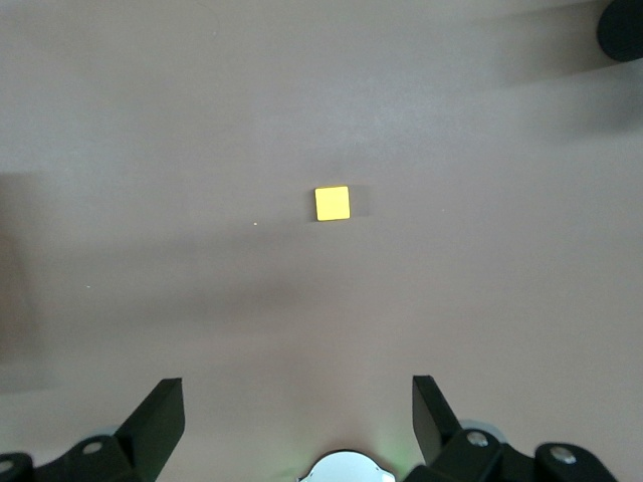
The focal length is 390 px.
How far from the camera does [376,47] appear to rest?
0.59 meters

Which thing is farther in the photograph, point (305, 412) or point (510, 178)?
point (305, 412)

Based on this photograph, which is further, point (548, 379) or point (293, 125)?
point (548, 379)

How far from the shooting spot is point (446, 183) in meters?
0.63

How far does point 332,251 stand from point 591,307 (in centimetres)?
46.5

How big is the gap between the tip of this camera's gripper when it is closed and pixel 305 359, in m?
0.56

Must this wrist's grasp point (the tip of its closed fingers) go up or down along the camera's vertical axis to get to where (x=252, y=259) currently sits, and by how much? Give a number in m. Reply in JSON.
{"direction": "up", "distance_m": 0.031}

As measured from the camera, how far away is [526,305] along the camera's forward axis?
67.5cm

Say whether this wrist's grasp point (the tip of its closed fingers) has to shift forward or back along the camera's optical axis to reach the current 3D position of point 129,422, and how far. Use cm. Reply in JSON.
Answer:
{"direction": "back", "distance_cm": 4.7}

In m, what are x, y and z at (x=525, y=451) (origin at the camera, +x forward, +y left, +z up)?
(0.733, -0.384, -0.398)

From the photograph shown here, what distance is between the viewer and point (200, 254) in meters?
0.66

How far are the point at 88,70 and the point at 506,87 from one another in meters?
0.66

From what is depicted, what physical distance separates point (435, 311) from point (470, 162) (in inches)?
10.24

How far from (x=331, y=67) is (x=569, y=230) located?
475 mm

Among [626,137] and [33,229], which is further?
[33,229]

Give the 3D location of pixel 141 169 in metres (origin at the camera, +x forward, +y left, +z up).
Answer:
(0.635, 0.300, 0.121)

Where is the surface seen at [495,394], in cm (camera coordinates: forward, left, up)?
(70.9, -31.6, -27.9)

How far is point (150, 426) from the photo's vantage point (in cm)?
12.0

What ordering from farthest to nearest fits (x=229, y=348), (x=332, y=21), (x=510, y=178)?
(x=229, y=348) → (x=510, y=178) → (x=332, y=21)

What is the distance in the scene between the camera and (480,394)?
0.71 m

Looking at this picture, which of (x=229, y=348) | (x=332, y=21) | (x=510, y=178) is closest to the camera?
(x=332, y=21)

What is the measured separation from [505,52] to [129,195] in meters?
0.64

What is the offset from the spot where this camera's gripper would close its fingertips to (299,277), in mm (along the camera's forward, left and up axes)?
(505, 31, 0)

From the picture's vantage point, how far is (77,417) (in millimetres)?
729

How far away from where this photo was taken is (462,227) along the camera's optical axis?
2.126ft

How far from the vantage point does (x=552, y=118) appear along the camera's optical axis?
0.61 m

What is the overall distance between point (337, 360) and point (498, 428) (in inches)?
13.17
